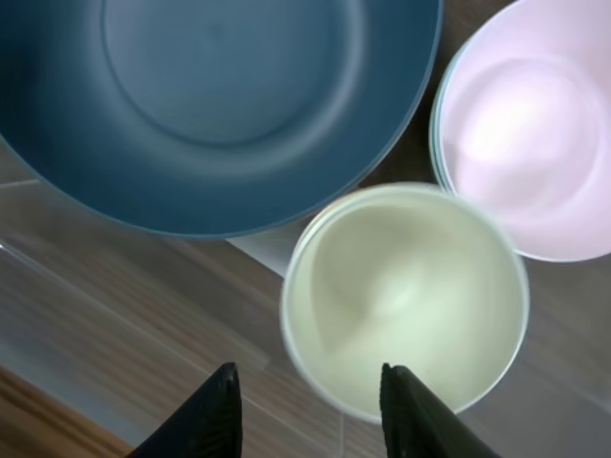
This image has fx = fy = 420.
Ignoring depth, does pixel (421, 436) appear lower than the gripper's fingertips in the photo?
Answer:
yes
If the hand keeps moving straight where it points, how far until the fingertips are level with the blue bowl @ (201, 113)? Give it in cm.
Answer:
15.4 centimeters
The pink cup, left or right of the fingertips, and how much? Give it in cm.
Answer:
13.4 centimeters to the right
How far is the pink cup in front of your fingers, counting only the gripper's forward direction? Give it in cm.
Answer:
15.6 centimeters
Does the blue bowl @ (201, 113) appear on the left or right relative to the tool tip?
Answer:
left
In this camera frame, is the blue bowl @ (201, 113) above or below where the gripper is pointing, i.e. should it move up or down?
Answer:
up
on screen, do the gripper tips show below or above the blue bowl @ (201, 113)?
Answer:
below
